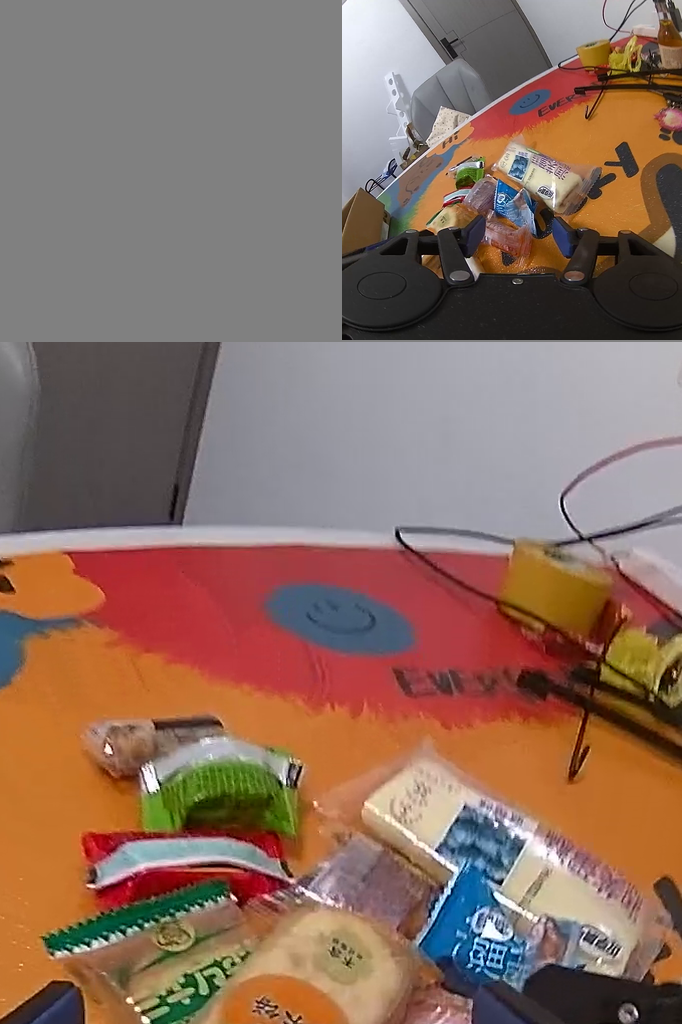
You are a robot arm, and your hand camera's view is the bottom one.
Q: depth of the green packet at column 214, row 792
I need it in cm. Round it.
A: 26 cm.
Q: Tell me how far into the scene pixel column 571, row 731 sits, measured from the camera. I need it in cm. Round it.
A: 43 cm.
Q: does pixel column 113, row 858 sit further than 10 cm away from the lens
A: Yes.
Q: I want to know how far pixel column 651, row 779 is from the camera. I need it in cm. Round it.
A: 41 cm.
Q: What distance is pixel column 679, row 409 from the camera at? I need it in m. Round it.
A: 0.85 m.
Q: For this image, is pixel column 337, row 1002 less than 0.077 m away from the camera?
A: No.
